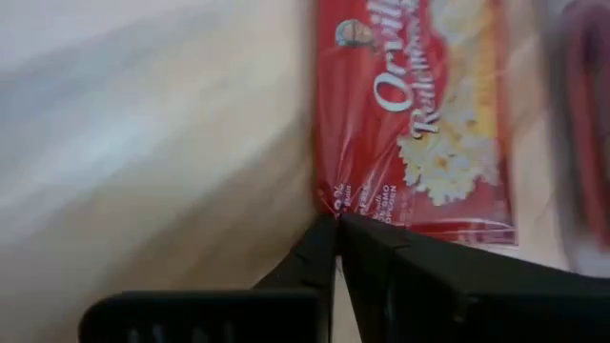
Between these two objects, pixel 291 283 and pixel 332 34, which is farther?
pixel 332 34

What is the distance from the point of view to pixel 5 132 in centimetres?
6.8

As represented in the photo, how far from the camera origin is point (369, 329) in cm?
7.1

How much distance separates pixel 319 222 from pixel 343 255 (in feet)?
0.040

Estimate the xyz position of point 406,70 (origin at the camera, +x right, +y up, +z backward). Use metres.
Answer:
(0.037, 0.039, -0.116)

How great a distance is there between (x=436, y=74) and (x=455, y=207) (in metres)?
0.052

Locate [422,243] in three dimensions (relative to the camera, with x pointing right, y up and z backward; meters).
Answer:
(0.026, -0.015, -0.069)

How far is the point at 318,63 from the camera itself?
0.348 ft

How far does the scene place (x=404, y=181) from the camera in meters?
0.112

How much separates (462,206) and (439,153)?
23mm

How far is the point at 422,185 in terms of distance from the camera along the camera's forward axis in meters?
0.115

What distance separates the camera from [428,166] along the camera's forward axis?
4.60 inches

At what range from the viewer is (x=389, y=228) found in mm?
84

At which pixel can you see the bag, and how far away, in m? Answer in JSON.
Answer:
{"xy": [412, 118], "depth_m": 0.116}

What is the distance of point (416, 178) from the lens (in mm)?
114

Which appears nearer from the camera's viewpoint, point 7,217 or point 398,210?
point 7,217

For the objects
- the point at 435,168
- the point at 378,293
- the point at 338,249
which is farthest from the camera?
the point at 435,168

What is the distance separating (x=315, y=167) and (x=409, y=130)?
3.9 centimetres
